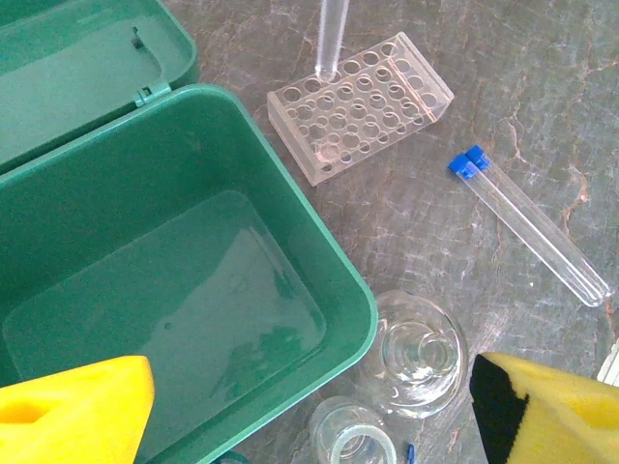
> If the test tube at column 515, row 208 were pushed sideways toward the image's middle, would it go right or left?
left
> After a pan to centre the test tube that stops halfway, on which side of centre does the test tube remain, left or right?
right
